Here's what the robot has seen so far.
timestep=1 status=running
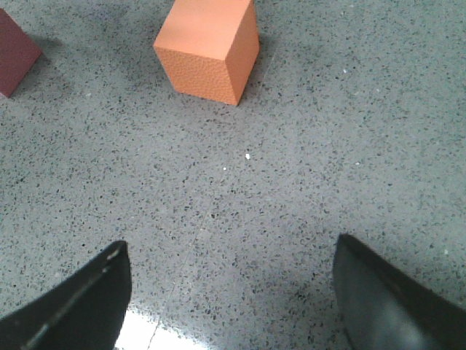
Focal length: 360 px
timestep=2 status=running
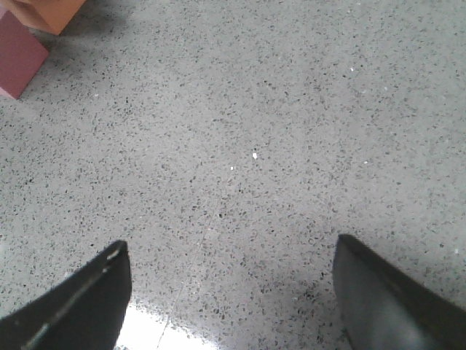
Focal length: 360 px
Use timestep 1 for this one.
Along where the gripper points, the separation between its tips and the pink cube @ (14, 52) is 25.8 cm.
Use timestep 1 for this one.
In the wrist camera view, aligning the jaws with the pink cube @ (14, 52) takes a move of 20.8 cm to the left and 5.2 cm up.
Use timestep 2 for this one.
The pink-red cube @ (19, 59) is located 33.2 cm from the end effector's fingertips.
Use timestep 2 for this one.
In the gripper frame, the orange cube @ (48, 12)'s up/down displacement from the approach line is 8.8 cm up.
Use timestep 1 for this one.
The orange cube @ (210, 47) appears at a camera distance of 26.2 cm.
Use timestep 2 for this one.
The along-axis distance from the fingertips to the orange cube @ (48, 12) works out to 29.0 cm.
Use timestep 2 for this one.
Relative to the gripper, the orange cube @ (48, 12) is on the left.
